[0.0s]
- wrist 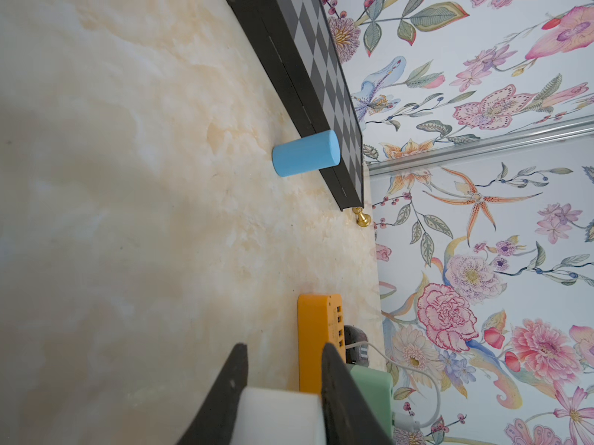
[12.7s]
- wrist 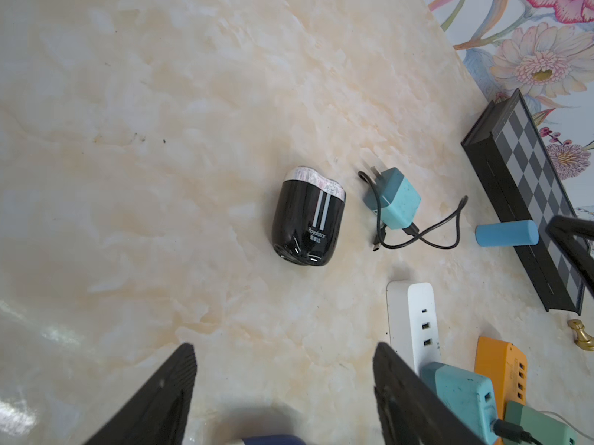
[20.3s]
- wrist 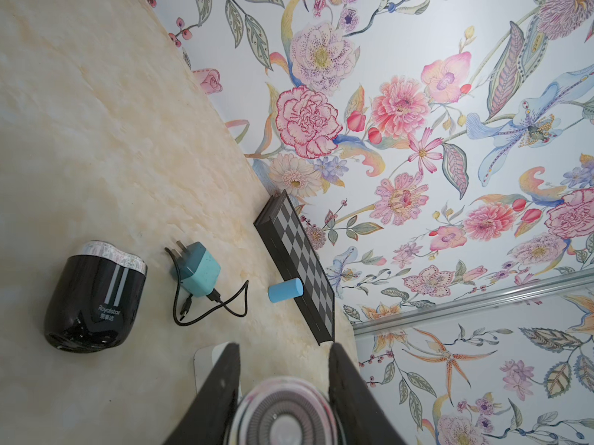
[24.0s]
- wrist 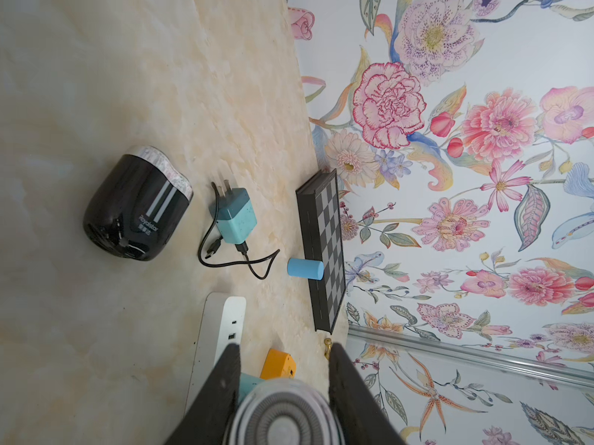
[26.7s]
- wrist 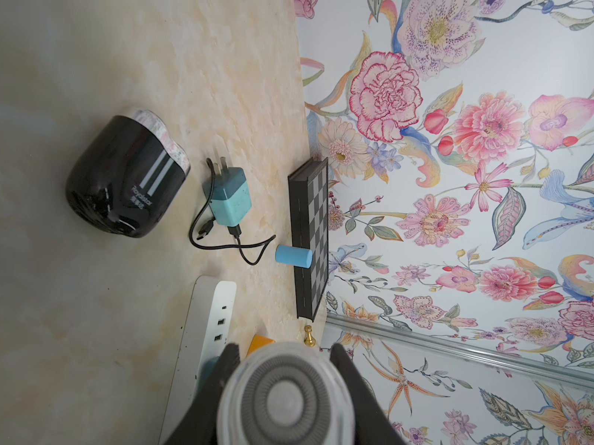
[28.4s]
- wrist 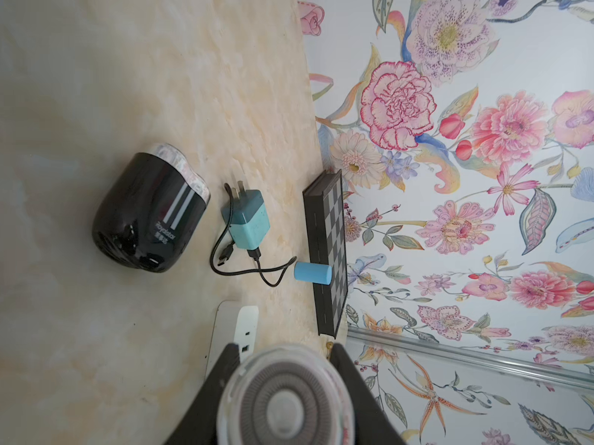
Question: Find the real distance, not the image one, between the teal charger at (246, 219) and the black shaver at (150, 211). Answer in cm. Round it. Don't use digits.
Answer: Ten centimetres.

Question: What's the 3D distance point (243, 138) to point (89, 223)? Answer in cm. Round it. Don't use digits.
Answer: Seventeen centimetres.

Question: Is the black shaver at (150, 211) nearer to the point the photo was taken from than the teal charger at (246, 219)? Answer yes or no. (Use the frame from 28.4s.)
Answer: Yes.

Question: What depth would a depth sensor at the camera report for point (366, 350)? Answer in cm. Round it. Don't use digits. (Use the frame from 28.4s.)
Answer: Ninety-four centimetres.

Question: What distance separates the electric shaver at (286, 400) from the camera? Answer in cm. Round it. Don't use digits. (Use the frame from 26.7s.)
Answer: Six centimetres.

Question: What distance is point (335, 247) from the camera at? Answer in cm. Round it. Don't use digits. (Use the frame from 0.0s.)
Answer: Thirty-eight centimetres.

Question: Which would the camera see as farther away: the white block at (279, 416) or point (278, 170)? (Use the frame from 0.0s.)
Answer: Point (278, 170).

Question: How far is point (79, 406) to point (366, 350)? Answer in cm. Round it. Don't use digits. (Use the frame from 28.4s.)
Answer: Ninety-five centimetres.

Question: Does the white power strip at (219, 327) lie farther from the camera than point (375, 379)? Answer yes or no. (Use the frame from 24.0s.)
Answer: No.

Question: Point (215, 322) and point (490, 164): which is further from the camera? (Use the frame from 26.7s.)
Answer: Point (490, 164).

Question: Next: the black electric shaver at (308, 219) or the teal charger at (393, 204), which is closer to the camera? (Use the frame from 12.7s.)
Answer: The black electric shaver.

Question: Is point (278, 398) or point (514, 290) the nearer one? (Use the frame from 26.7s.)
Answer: Point (278, 398).

